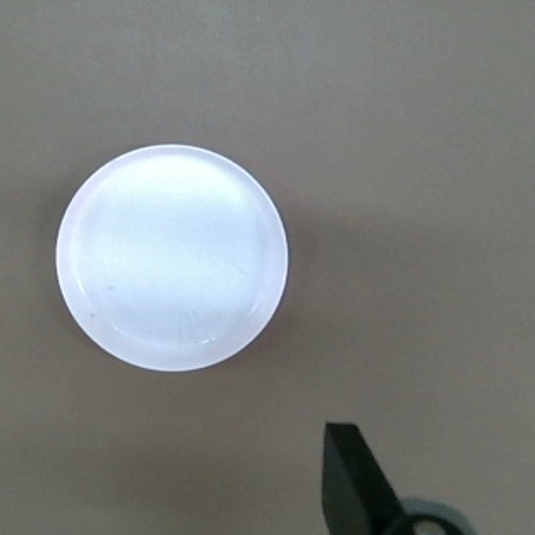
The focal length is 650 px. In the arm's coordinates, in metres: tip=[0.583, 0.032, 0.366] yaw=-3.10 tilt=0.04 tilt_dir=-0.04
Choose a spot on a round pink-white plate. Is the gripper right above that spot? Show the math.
Round pink-white plate: at (173, 256)
Where the gripper would land: (184, 226)
Error right in the image: about -0.010 m
Error up in the image: about -0.025 m
Image right, in the arm's axes = (cos(yaw), sin(yaw)) = (cos(-3.10), sin(-3.10)) = (-0.999, -0.042)
Image up, in the arm's axes = (-sin(yaw), cos(yaw)) = (0.042, -0.999)
Move = error right * image right + error up * image up = -0.010 * (-0.999, -0.042) + (-0.025) * (0.042, -0.999) = (0.009, 0.025) m
Goal = tip + move = (0.583, 0.032) + (0.009, 0.025) = (0.592, 0.057) m
Length of the move = sqrt(0.009^2 + 0.025^2) = 0.027 m
Lined up (within 0.02 m)? 0.027 >= 0.02, so no
